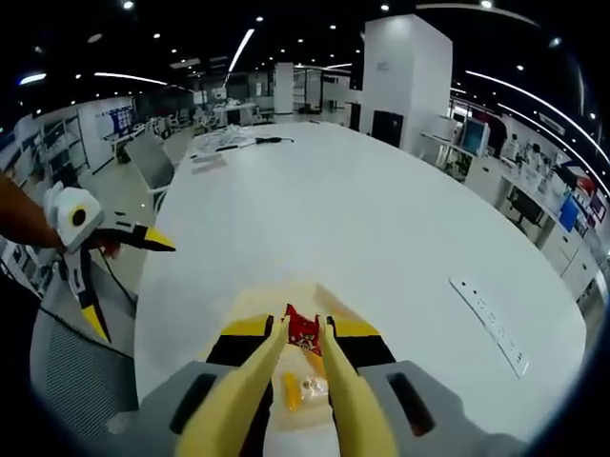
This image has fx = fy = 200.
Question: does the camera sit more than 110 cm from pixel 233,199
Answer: no

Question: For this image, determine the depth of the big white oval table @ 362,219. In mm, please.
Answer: I'd say 467 mm.

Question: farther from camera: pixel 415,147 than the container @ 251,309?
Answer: yes

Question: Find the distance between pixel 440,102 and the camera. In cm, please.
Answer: It's about 205.3 cm away.

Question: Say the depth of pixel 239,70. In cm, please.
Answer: Looks like 493.4 cm.

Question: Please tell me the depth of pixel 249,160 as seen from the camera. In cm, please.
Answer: Maybe 78.1 cm.

